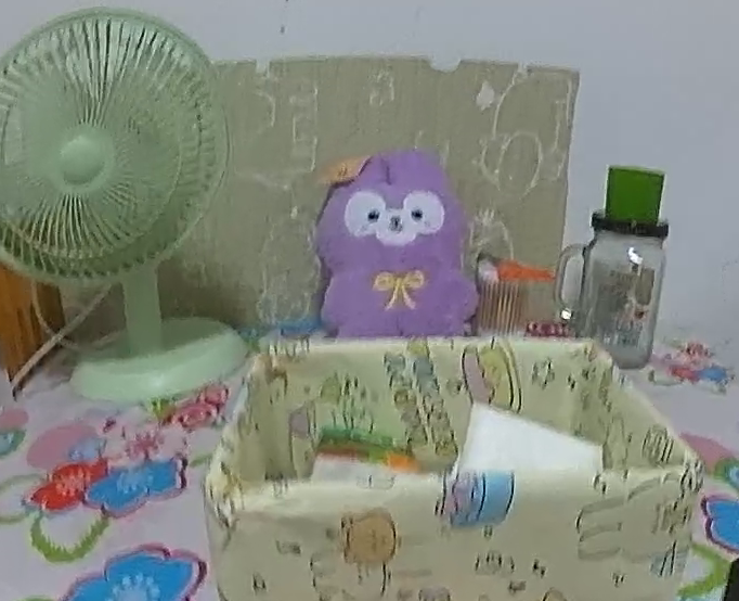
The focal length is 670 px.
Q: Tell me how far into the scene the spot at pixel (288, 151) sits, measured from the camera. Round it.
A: 0.68 meters
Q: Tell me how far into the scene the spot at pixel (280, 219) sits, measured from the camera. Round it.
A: 0.70 meters
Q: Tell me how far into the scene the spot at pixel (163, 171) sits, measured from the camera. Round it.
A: 0.48 meters
